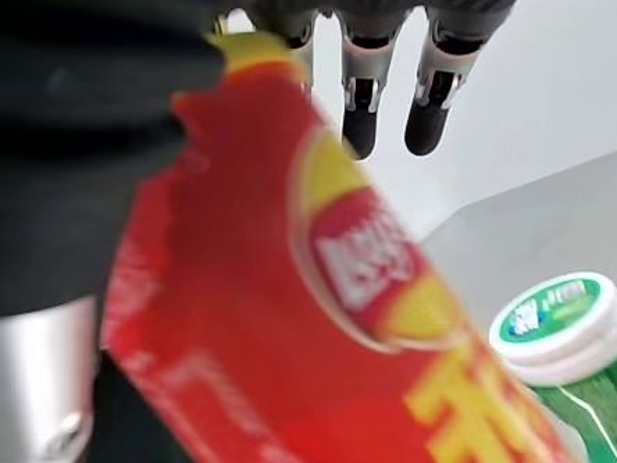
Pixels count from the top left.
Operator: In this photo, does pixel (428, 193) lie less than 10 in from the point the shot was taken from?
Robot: no
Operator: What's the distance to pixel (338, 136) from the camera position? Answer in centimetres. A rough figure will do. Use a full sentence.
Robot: Pixel (338, 136) sits 10 cm from the camera.
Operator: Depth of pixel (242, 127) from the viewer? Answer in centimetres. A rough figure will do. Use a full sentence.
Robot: From the lens, pixel (242, 127) is about 9 cm away.
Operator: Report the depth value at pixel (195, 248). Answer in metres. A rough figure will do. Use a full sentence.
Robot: Pixel (195, 248) sits 0.09 m from the camera.
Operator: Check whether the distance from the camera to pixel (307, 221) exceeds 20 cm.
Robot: no
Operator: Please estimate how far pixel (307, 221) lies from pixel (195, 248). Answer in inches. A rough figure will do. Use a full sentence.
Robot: The vector from pixel (307, 221) to pixel (195, 248) has a length of 1 in.
